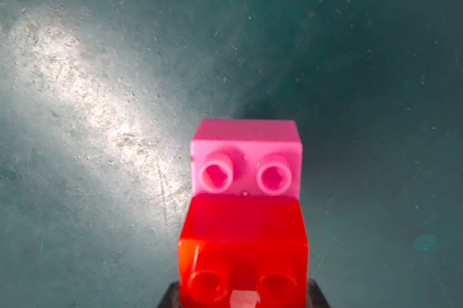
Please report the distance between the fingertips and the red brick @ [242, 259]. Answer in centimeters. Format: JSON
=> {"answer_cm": 2.8}
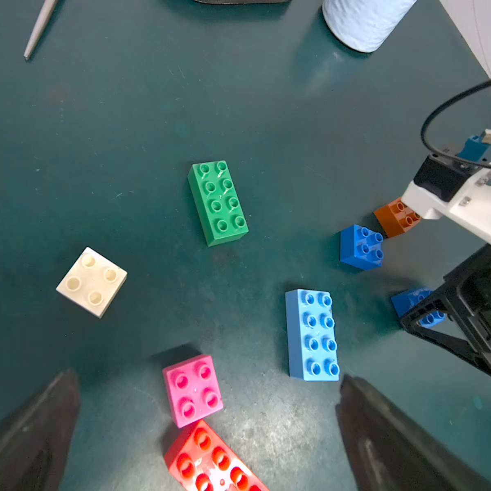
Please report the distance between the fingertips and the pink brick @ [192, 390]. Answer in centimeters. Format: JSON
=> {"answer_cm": 9.0}
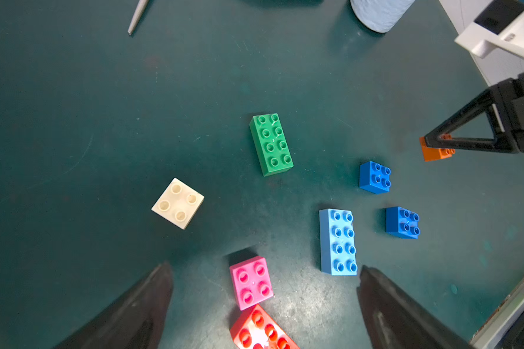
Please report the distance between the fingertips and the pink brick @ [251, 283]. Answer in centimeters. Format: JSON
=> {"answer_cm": 9.0}
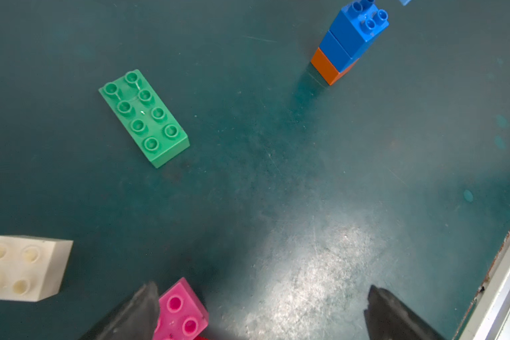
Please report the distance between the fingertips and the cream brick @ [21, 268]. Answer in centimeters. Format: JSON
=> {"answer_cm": 14.2}
